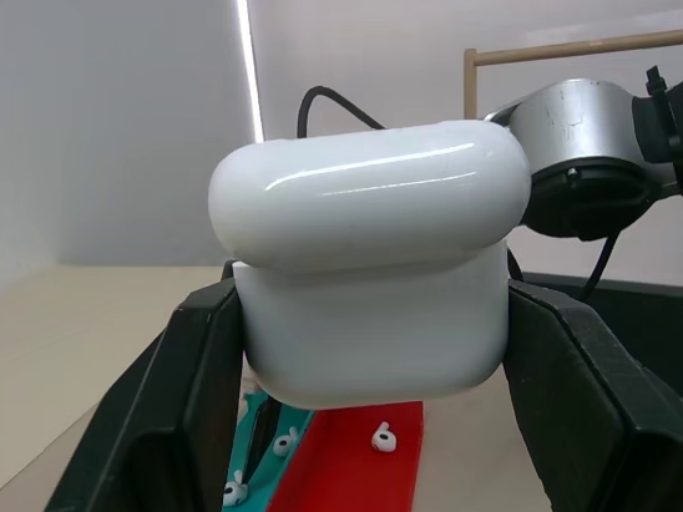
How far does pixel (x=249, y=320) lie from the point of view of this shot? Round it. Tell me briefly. Pixel (x=249, y=320) is at a depth of 9 centimeters.
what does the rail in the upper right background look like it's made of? it looks like it's made of light-coloured wood.
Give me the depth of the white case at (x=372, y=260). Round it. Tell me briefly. Relative to the camera, the white case at (x=372, y=260) sits at a depth of 8 centimeters.
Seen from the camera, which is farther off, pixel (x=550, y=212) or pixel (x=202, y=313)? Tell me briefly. In this photo, of pixel (x=550, y=212) and pixel (x=202, y=313), the more distant one is pixel (x=550, y=212).
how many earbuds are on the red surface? just one
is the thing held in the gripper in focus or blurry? it's in focus, with crisp edges and shiny highlights on its surface.
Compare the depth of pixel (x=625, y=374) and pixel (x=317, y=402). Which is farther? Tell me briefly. Of pixel (x=625, y=374) and pixel (x=317, y=402), the one with the larger depth is pixel (x=317, y=402).
